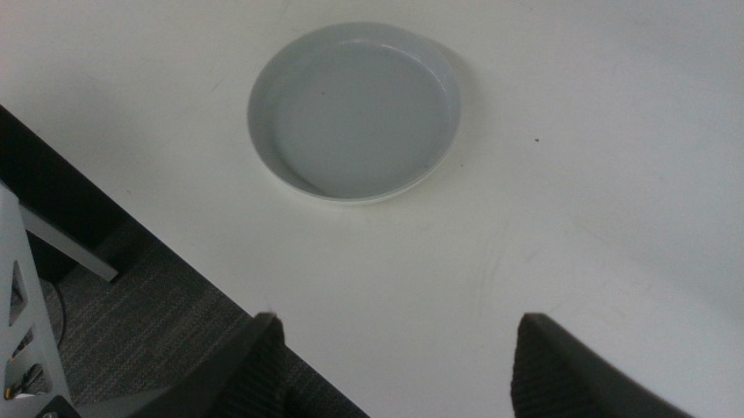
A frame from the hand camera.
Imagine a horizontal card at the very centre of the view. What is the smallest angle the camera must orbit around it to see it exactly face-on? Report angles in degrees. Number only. 28
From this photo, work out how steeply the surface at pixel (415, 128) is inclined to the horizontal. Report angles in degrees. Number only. 2
